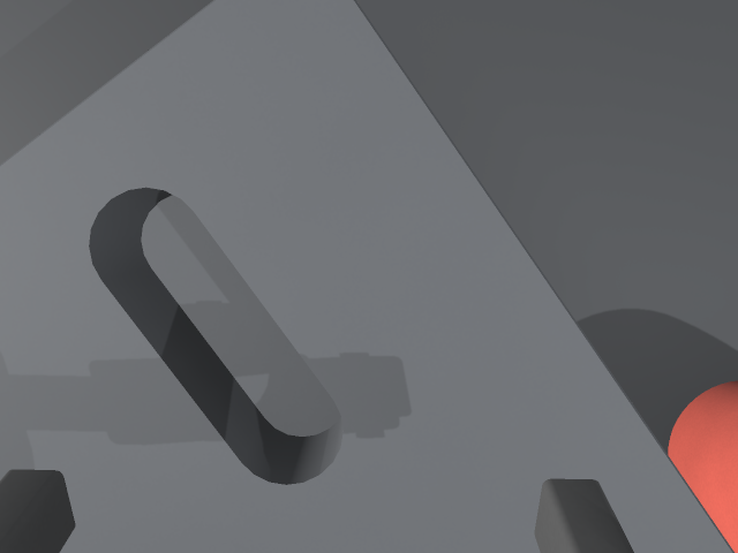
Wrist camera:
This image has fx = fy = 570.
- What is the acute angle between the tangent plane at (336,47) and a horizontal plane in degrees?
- Approx. 0°.
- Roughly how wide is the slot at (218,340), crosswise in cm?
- Approx. 2.5 centimetres.
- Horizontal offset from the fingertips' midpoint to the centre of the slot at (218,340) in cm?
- Approx. 2.9 centimetres.
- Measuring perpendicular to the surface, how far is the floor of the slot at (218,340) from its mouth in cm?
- Approx. 2.8 centimetres.
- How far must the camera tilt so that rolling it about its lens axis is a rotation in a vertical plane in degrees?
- Approx. 84°.
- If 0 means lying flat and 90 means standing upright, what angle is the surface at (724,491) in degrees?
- Approx. 84°.
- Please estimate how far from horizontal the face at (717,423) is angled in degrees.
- Approx. 82°.
